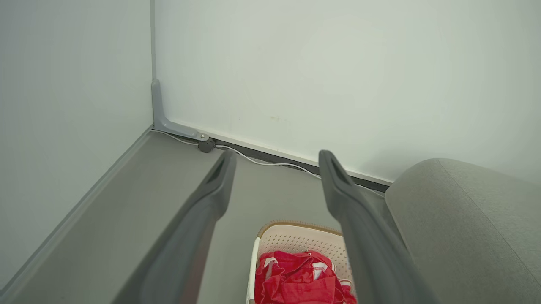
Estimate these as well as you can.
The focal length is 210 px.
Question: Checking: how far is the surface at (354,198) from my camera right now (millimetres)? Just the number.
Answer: 80

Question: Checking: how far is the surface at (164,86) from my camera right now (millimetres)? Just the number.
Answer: 634

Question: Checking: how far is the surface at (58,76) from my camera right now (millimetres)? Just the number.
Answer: 305

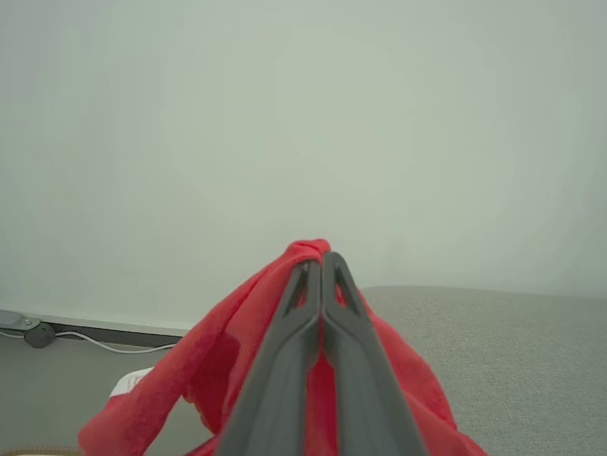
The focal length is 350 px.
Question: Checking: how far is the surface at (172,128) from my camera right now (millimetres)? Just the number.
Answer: 609

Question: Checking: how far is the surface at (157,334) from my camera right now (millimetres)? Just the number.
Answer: 776

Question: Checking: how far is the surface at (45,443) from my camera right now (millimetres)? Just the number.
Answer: 569

